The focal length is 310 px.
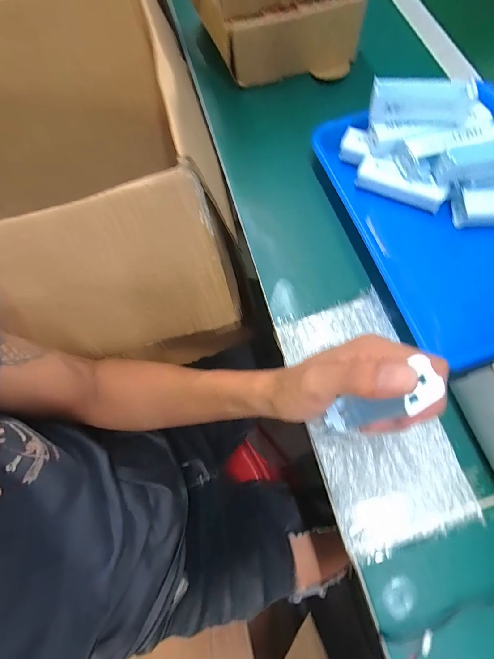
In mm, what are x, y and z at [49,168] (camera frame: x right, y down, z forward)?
(-346, -285, 596)

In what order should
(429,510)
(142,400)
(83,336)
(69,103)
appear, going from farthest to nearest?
(69,103)
(83,336)
(142,400)
(429,510)

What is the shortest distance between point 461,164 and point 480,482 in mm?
320

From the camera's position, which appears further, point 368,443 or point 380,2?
point 380,2

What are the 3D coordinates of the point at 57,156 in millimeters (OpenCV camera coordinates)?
(-327, -301, 586)

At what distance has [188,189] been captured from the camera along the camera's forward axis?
11.65 inches

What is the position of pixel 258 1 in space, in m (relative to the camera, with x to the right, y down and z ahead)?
(0.017, -0.413, 0.401)

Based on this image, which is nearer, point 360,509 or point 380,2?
point 360,509

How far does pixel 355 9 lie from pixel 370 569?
2.070 feet

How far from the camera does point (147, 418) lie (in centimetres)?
33.6

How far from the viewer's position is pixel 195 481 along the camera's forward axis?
44.1 cm

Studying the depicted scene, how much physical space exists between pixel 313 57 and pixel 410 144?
0.794 ft

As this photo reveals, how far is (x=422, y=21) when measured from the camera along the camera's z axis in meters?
0.460

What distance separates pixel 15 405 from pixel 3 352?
4.8 centimetres

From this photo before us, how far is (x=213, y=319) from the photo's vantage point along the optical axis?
1.252 feet

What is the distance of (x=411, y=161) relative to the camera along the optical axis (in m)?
0.326

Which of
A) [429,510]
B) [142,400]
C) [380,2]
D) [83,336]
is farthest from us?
[380,2]

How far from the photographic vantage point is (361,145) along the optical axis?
371 mm

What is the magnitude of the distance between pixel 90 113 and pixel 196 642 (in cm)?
86.8

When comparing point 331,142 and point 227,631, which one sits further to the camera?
point 227,631

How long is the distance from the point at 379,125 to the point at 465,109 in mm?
87

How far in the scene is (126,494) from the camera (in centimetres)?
37.3

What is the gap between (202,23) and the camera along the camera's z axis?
20.36 inches
